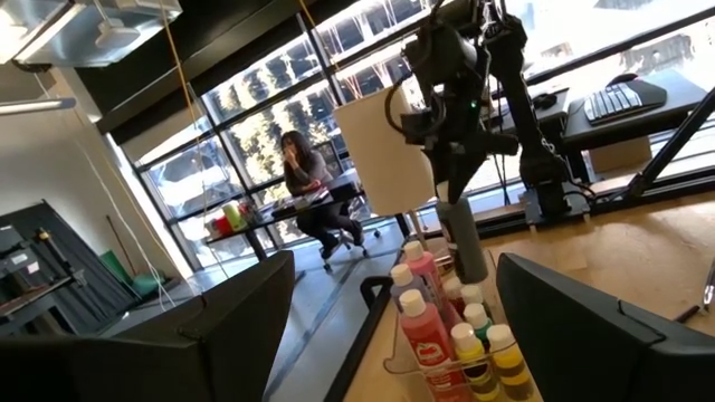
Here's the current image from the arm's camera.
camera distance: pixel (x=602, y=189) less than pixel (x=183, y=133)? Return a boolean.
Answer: True
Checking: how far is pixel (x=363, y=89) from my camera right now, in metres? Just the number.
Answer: 3.51
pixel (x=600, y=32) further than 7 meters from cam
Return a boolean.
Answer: False
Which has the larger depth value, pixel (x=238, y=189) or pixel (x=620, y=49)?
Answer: pixel (x=238, y=189)
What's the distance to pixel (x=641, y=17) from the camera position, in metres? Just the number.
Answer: 2.69
